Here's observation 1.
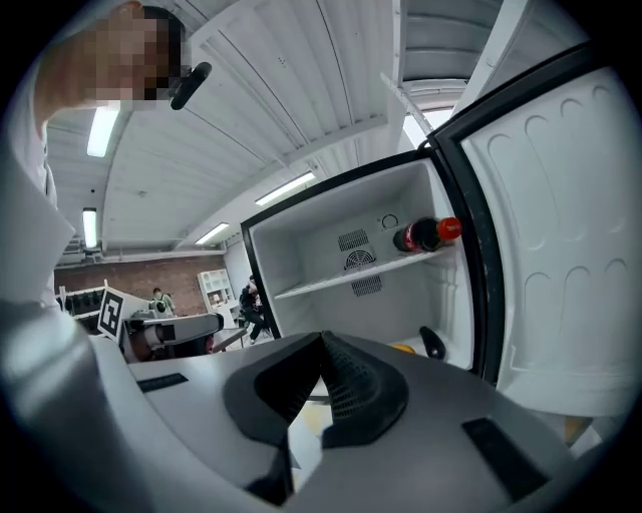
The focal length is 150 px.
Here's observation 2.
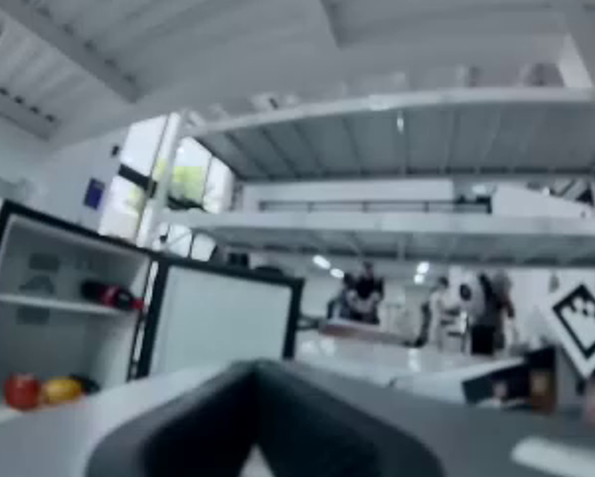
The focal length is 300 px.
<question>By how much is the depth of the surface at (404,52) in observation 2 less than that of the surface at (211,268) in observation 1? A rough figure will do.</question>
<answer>2.5 m</answer>
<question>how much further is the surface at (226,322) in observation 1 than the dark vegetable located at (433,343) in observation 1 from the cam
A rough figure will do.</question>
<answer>around 3.5 m</answer>
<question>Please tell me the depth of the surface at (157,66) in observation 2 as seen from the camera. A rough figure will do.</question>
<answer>around 2.1 m</answer>
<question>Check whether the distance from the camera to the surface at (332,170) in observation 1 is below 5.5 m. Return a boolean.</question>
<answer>true</answer>
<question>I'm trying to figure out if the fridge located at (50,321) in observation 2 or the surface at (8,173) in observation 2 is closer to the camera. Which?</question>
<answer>the fridge located at (50,321) in observation 2</answer>
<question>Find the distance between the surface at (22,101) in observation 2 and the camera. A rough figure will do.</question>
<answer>around 2.5 m</answer>
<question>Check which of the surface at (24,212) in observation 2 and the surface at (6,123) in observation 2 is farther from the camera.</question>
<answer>the surface at (6,123) in observation 2</answer>
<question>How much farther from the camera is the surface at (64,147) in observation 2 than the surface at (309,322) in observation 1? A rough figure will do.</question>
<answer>2.6 m</answer>
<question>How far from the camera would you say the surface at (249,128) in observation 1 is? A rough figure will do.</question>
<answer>around 1.4 m</answer>
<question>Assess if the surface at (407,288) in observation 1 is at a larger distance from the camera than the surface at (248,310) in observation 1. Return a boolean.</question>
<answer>false</answer>
